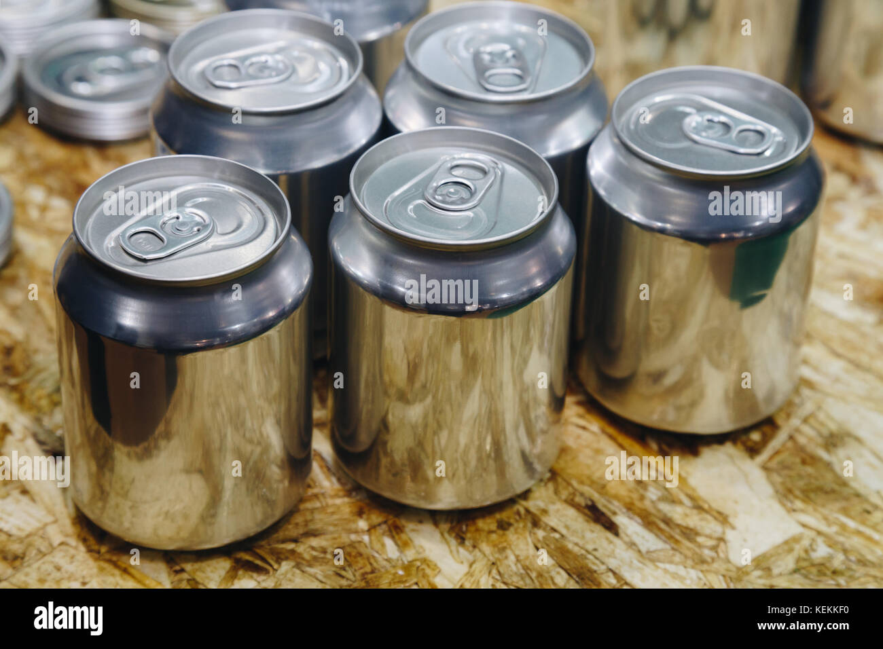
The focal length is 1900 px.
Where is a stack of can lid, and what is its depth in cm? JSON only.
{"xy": [96, 78], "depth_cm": 69.4}
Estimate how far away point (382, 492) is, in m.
0.53
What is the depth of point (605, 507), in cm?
53.6
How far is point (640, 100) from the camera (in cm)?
55.1
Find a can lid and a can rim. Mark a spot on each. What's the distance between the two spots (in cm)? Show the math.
Can lid: at (181, 219), depth ≈ 49.1 cm
Can rim: at (193, 278), depth ≈ 46.2 cm
Difference in the image plane ≈ 1.7 cm
Depth difference = 49.1 − 46.2 = 2.9 cm
Straight-line distance = √(difference in the image plane² + depth difference²) = √(1.7² + 2.9²) = 3.4 cm
